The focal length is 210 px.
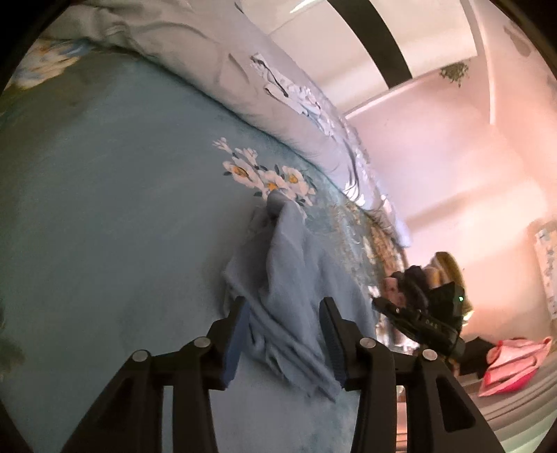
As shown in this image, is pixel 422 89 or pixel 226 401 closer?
pixel 226 401

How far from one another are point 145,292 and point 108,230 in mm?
57

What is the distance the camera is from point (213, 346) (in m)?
0.074

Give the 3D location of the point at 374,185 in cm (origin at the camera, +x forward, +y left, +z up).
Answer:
(76.5, -36.2, 23.0)

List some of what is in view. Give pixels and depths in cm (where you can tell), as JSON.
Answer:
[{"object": "pink bag", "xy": [512, 362]}, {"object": "light blue garment", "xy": [292, 279]}, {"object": "teal floral bedspread", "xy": [104, 209], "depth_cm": 12.5}]

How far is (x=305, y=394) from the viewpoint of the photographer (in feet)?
0.692

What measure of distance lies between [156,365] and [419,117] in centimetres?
350.1

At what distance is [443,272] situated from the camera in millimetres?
462

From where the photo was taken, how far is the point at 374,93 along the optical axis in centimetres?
147.5

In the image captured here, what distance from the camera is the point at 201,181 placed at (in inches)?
8.58

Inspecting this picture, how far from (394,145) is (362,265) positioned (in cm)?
278.2

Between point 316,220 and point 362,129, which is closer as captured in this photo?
point 316,220

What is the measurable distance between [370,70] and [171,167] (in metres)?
1.953

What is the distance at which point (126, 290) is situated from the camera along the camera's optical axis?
0.123 m

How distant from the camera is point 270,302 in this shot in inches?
6.89

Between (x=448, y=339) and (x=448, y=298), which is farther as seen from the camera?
(x=448, y=298)

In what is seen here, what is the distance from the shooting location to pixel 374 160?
2648 millimetres

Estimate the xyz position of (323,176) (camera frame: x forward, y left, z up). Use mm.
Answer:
(510, -104, 169)
